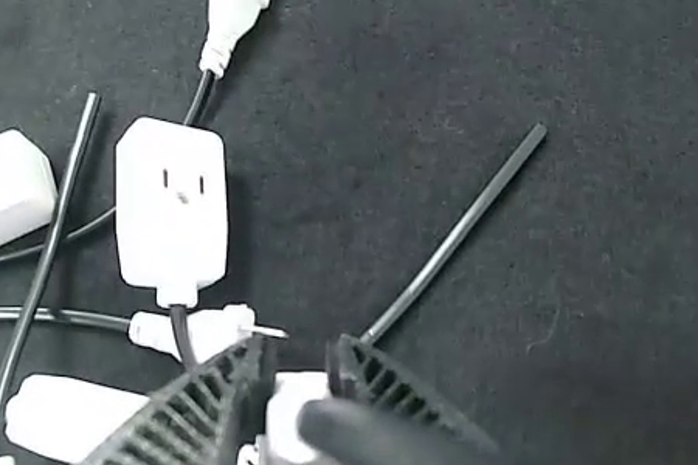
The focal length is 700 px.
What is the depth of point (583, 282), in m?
0.201
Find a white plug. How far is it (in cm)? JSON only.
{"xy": [169, 165], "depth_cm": 21.3}
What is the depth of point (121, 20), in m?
0.264
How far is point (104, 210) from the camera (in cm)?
23.8
